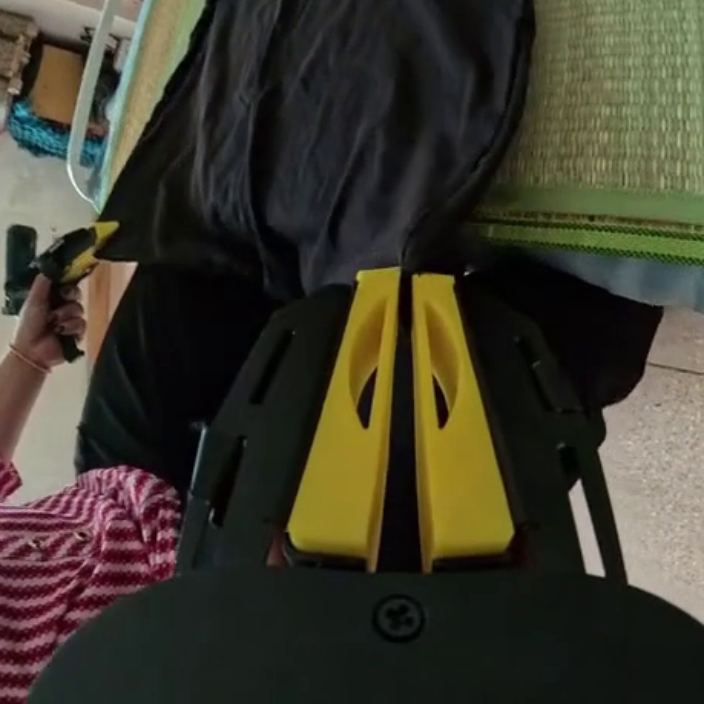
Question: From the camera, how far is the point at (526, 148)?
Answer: around 27.0 cm

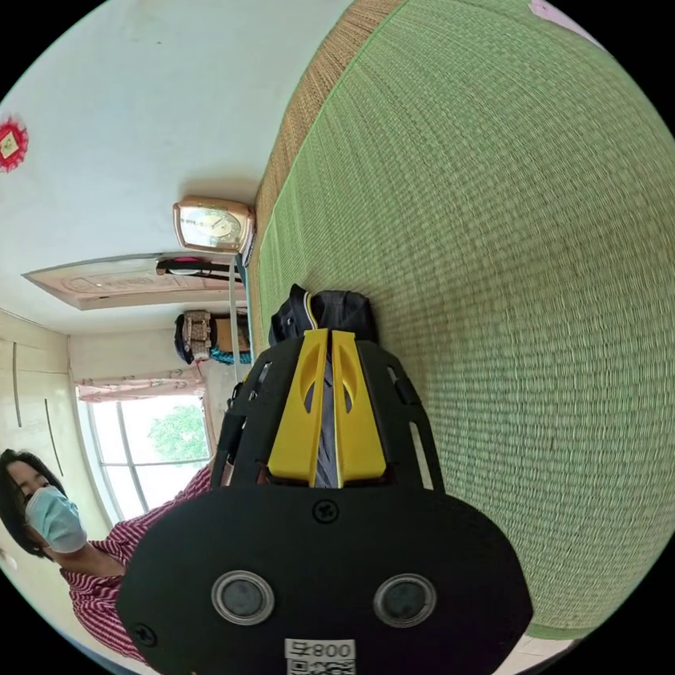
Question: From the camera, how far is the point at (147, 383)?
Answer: around 313.6 cm

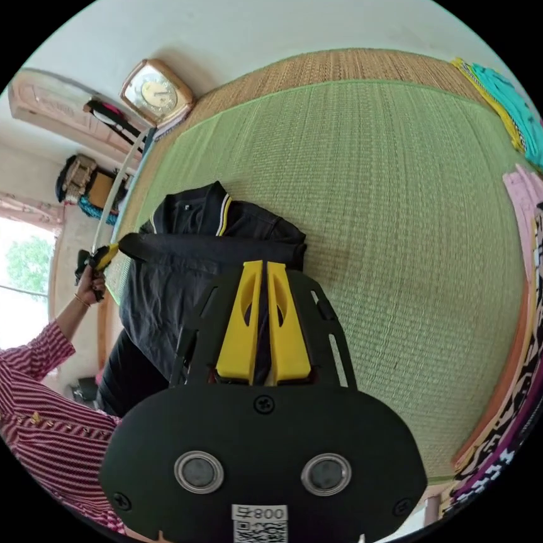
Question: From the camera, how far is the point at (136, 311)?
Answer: around 54.7 cm

